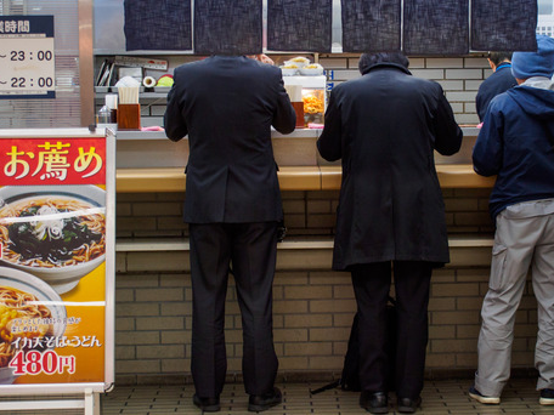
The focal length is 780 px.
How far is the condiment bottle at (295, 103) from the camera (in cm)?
494.1
